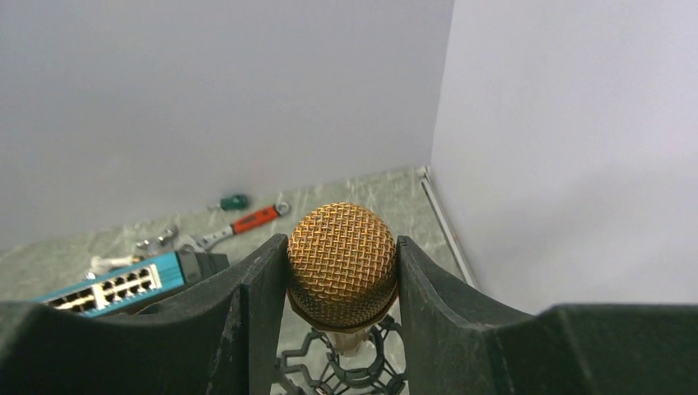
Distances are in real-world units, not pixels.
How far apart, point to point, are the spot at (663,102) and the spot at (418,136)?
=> 541 mm
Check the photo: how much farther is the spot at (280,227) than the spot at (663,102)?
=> 514 mm
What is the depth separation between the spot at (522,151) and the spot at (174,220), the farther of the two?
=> 338 mm
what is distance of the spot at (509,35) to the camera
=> 451 mm
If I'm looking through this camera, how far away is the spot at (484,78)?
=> 536 mm
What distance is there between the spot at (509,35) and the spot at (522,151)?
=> 148 mm
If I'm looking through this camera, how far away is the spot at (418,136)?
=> 802 mm
